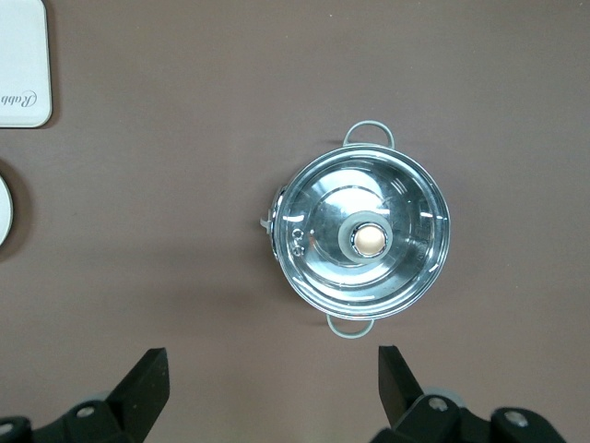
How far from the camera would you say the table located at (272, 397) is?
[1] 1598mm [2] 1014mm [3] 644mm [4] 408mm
3
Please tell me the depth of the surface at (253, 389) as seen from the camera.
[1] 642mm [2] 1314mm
1
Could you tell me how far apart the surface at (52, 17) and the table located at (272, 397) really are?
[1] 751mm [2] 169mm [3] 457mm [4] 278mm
1
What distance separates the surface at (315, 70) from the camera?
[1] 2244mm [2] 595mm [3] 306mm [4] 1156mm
2
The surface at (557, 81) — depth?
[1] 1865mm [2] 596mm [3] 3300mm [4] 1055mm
2
